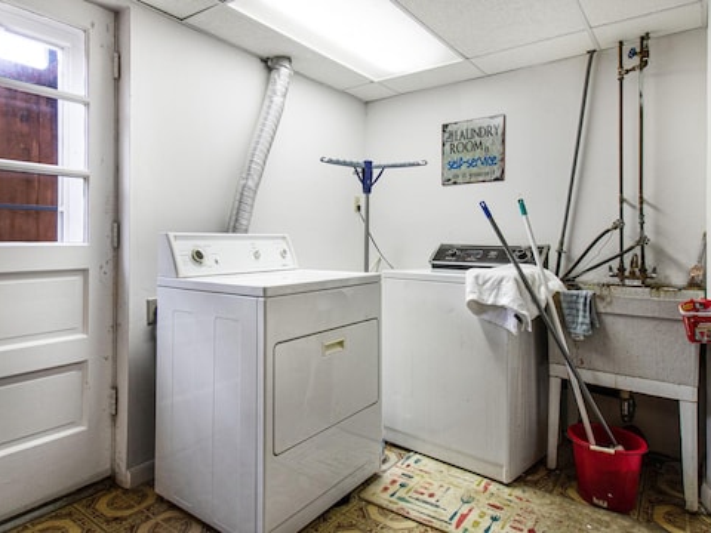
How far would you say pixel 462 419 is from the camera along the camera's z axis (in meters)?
2.30

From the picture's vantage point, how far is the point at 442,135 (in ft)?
10.3

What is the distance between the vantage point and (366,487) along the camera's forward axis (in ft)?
7.00

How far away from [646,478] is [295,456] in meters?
1.78

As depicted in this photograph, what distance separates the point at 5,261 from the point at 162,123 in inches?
35.3

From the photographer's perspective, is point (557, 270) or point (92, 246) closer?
point (92, 246)

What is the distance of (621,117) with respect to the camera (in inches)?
99.2

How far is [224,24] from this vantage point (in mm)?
2225

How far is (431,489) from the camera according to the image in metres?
2.13

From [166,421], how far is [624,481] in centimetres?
197

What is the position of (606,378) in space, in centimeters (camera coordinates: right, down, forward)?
(120, 54, 220)

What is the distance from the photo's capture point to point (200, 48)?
230cm

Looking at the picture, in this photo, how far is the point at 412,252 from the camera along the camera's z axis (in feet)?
10.9

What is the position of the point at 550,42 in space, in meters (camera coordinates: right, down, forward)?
(1.04, -1.20, 2.46)

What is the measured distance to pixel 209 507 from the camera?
1779mm

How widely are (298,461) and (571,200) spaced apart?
210 cm

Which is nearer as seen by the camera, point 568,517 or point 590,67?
point 568,517

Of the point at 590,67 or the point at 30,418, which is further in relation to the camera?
the point at 590,67

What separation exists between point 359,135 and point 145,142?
5.79 feet

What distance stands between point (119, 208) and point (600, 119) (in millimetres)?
2611

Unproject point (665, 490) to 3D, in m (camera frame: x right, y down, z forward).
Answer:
(1.45, 1.05, 2.16)
